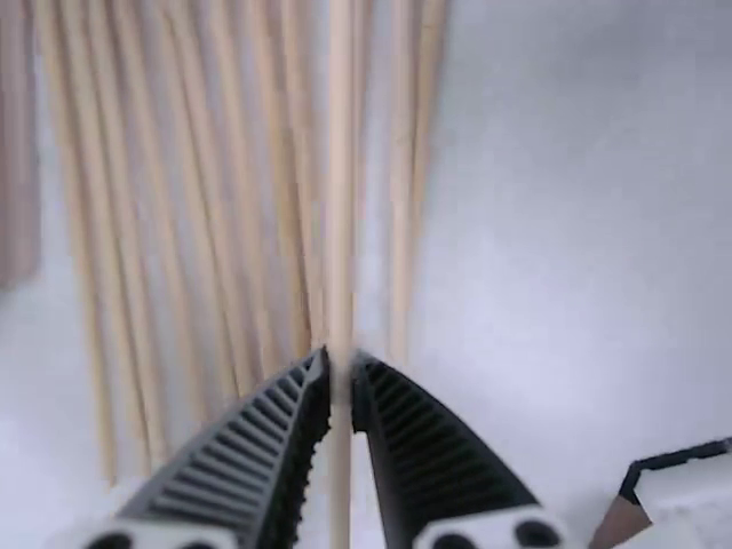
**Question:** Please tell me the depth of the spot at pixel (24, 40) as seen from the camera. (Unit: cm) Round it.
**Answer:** The camera is 15 cm from the spot at pixel (24, 40).

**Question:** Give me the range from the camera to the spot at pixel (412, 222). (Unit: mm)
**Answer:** It's about 158 mm away.

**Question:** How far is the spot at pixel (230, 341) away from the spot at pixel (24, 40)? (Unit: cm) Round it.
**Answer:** Around 11 cm.

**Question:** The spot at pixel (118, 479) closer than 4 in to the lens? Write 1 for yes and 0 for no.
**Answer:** 0

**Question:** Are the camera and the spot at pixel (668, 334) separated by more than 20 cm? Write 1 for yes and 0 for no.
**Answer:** 0

